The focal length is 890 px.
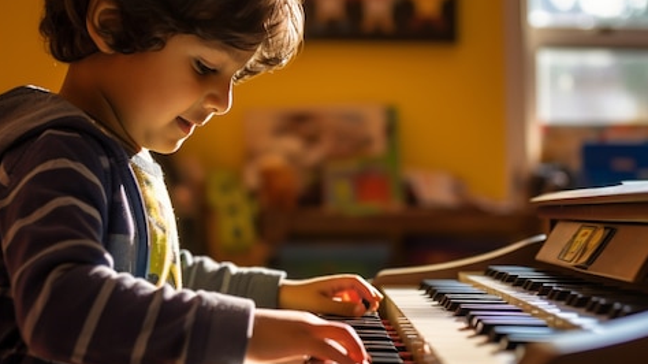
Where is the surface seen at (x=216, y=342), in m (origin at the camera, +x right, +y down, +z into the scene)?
(-0.10, 0.14, 0.81)

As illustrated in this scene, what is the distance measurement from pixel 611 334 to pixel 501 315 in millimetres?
381

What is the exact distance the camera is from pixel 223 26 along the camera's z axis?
1101 millimetres

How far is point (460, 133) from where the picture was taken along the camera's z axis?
4.20 m

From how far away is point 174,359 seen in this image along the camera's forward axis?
0.80 m

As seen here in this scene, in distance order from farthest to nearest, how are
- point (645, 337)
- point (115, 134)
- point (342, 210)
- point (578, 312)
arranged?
point (342, 210)
point (115, 134)
point (578, 312)
point (645, 337)

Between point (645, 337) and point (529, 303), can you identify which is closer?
point (645, 337)

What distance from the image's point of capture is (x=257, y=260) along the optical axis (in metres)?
3.75

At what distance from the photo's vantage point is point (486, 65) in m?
4.21

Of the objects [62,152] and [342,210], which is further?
[342,210]

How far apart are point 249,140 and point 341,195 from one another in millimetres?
492

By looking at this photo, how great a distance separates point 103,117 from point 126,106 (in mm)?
38

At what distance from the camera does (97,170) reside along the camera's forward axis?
3.25ft

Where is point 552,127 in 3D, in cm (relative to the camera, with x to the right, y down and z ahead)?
(110, -26, 430)

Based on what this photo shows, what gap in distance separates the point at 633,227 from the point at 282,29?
53 cm

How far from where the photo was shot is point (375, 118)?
4.10 metres

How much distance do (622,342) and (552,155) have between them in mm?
3772

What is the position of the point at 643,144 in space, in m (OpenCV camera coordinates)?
(1.40, -0.16, 3.90)

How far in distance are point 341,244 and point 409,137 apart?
25.6 inches

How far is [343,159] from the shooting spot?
13.2 feet

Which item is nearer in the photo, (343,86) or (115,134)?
(115,134)

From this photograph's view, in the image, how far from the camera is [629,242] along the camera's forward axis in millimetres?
1054

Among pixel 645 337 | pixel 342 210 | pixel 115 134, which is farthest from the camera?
pixel 342 210
